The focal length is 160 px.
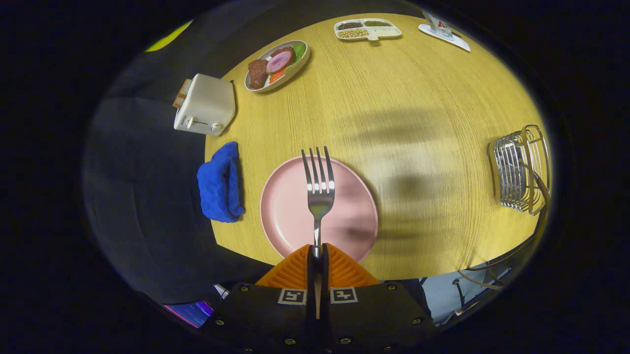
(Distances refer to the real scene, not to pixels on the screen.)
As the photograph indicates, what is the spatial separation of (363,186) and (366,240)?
0.278 ft

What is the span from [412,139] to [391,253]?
7.22 inches

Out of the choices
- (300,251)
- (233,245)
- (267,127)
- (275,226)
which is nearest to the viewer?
(300,251)

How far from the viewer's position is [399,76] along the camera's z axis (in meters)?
0.18

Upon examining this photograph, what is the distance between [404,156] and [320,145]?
12.6cm

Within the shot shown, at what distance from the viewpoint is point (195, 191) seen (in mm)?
675

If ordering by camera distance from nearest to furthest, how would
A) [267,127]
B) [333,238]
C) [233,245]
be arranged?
[333,238] → [267,127] → [233,245]

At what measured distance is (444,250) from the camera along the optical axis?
6.11 inches

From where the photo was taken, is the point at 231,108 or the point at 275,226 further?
the point at 231,108

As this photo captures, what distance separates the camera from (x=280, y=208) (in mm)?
271

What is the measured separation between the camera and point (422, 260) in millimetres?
170

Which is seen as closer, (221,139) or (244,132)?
(244,132)

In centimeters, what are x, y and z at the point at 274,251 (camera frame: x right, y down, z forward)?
(-9.2, 16.1, 29.7)

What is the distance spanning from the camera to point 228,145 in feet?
1.11

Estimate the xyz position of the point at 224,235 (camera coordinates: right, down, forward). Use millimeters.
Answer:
(-281, 179, 398)

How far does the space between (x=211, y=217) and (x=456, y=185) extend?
48.6cm

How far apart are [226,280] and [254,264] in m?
0.23

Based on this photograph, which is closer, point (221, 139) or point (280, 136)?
point (280, 136)

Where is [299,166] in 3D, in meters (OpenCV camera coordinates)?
(-0.030, -0.029, 0.244)

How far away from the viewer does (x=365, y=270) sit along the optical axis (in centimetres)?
9.1

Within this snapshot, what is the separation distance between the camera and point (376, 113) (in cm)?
20.1

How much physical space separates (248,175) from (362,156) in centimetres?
24.4

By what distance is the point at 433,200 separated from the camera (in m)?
0.17
